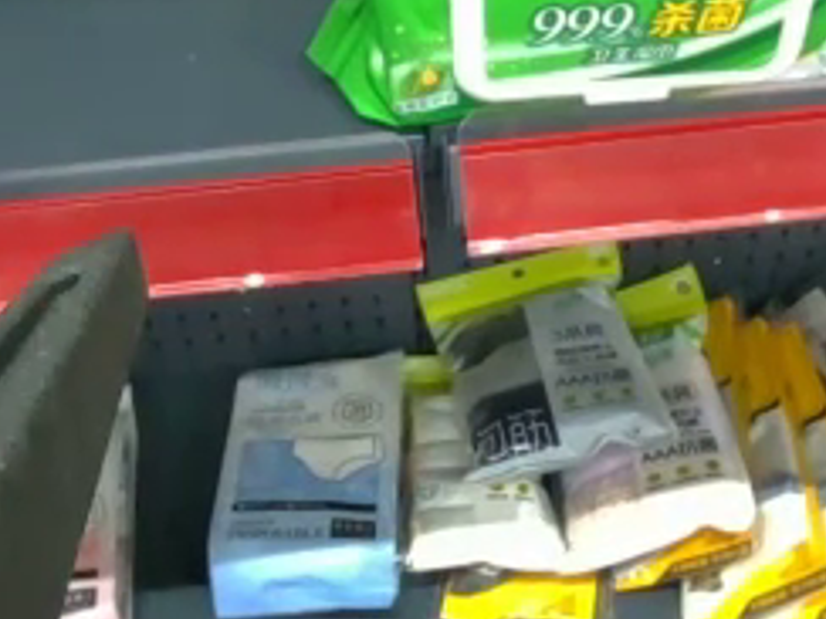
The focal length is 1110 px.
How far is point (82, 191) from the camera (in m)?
0.39
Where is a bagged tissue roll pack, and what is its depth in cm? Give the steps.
Location: (302, 515)
Endpoints: (306, 367), (306, 610)
Apparent span = 610 - 367 = 243 px
Real span: about 17.8 cm
Depth = focal length * real span / apparent span = 1110 * 17.8 / 243 = 81.3 cm
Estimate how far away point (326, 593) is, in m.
0.75
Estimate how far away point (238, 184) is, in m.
0.39
